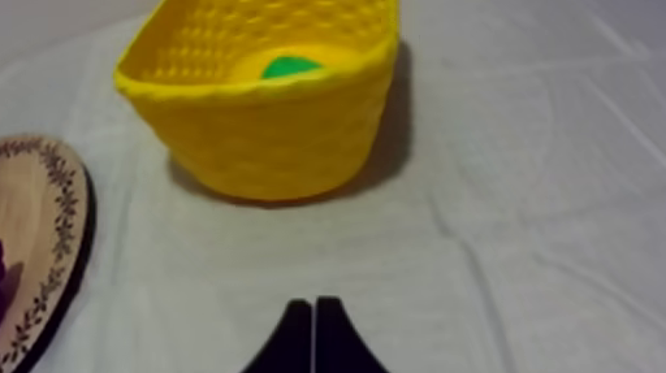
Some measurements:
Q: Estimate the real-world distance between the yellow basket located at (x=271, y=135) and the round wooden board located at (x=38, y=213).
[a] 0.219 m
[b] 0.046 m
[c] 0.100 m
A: [a]
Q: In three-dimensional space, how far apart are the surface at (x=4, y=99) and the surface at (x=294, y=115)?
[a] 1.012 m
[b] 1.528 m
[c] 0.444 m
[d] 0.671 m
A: [c]
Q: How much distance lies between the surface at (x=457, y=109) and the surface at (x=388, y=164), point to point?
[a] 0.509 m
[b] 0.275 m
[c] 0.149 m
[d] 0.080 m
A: [d]
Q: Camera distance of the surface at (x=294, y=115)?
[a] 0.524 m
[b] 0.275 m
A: [b]
